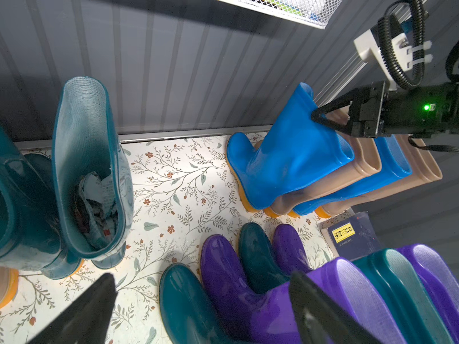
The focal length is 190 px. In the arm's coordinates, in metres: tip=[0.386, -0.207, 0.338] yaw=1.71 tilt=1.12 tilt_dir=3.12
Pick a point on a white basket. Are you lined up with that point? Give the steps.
White basket: pixel (311, 12)
Spot straight below the gripper: (147, 309)
Offset right in the picture ≈ 0.170 m
Offset up in the picture ≈ 0.355 m
Picture right, in the arm's axes = (cos(yaw), sin(yaw)) = (cos(1.71), sin(1.71)) = (-0.139, 0.990)
Picture up, in the arm's axes = (-sin(yaw), cos(yaw)) = (-0.990, -0.139)
Move = offset right · picture right + offset up · picture up = 0.170 · (-0.139, 0.990) + 0.355 · (-0.990, -0.139) = (-0.375, 0.119) m
Target = tip + move = (0.386, -0.207) + (-0.375, 0.119) = (0.011, -0.088) m
Length of the move = √((-0.375)² + 0.119²) = 0.393 m
Lined up (within 0.02 m)? 0.393 ≥ 0.02, so no
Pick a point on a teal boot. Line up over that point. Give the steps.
Teal boot: pixel (188, 314)
Spot straight below the gripper: (147, 309)
Offset right in the picture ≈ 0.061 m
Offset up in the picture ≈ -0.007 m
Picture right, in the arm's axes = (cos(yaw), sin(yaw)) = (cos(1.71), sin(1.71)) = (-0.139, 0.990)
Picture up, in the arm's axes = (-sin(yaw), cos(yaw)) = (-0.990, -0.139)
Move = offset right · picture right + offset up · picture up = 0.061 · (-0.139, 0.990) + (-0.007) · (-0.990, -0.139) = (-0.002, 0.061) m
Target = tip + move = (0.386, -0.207) + (-0.002, 0.061) = (0.384, -0.146) m
Length of the move = √((-0.002)² + 0.061²) = 0.061 m
Lined up already (within 0.02 m)? 0.061 ≥ 0.02, so no
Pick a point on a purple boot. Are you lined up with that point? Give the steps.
Purple boot: pixel (291, 261)
Spot straight below the gripper: (147, 309)
Offset right in the picture ≈ 0.288 m
Offset up in the picture ≈ 0.082 m
Picture right, in the arm's axes = (cos(yaw), sin(yaw)) = (cos(1.71), sin(1.71)) = (-0.139, 0.990)
Picture up, in the arm's axes = (-sin(yaw), cos(yaw)) = (-0.990, -0.139)
Move = offset right · picture right + offset up · picture up = 0.288 · (-0.139, 0.990) + 0.082 · (-0.990, -0.139) = (-0.121, 0.274) m
Target = tip + move = (0.386, -0.207) + (-0.121, 0.274) = (0.265, 0.067) m
Length of the move = √((-0.121)² + 0.274²) = 0.300 m
Lined up (within 0.02 m)? 0.300 ≥ 0.02, so no
